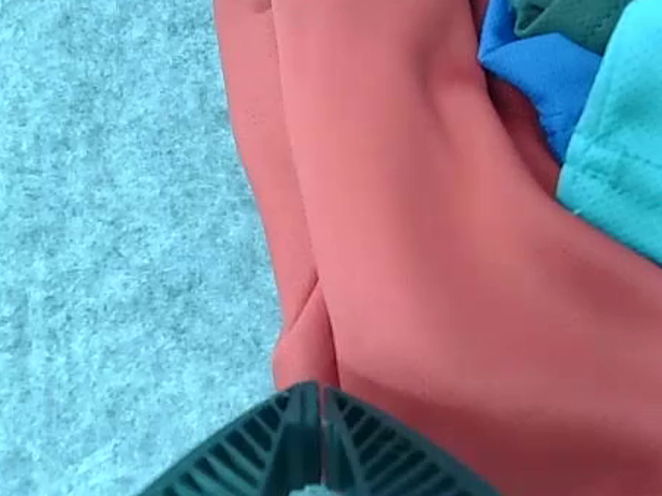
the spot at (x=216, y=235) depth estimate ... 17 centimetres
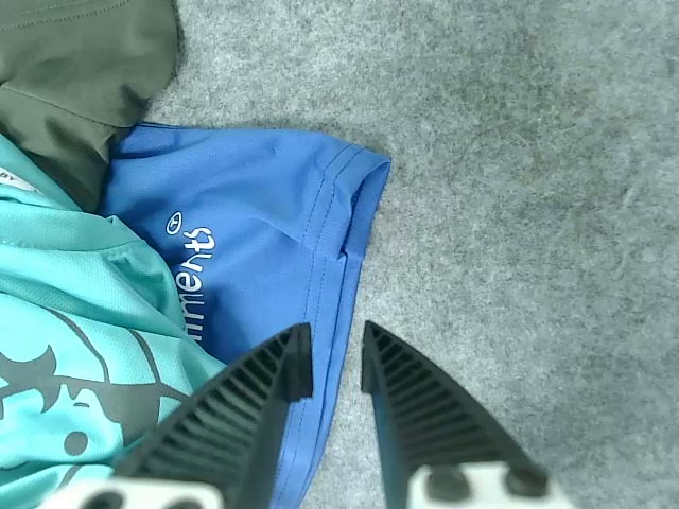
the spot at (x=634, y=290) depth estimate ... 24 centimetres
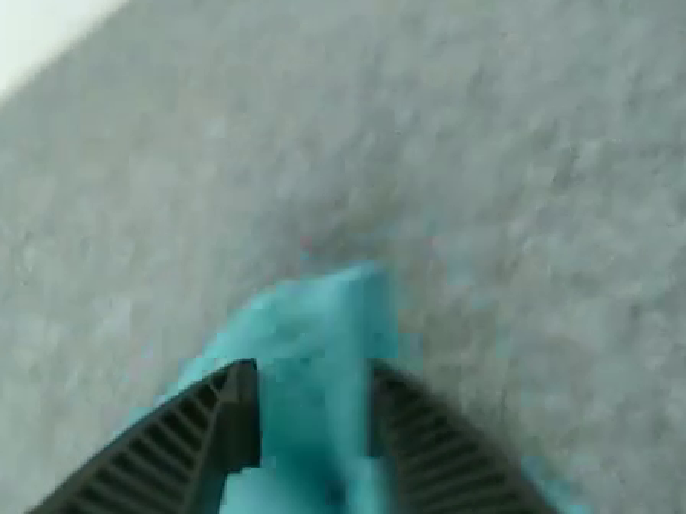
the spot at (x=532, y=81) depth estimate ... 34 centimetres
